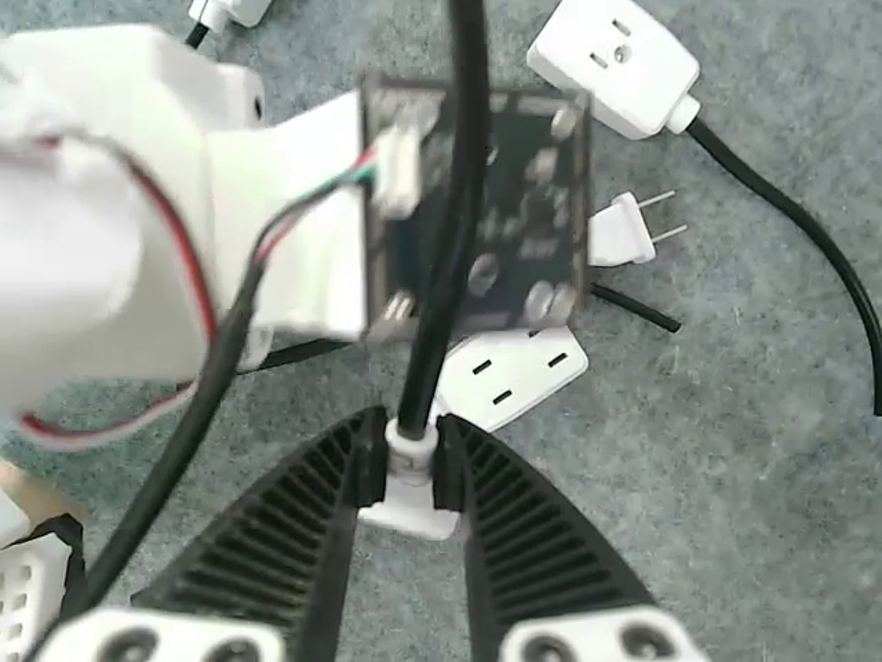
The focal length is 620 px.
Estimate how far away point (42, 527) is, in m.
0.226
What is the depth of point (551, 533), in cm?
9.6
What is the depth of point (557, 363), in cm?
20.3
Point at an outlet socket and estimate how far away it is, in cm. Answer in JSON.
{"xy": [521, 368], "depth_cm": 20.3}
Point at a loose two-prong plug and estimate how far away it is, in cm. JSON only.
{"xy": [624, 231], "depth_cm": 20.5}
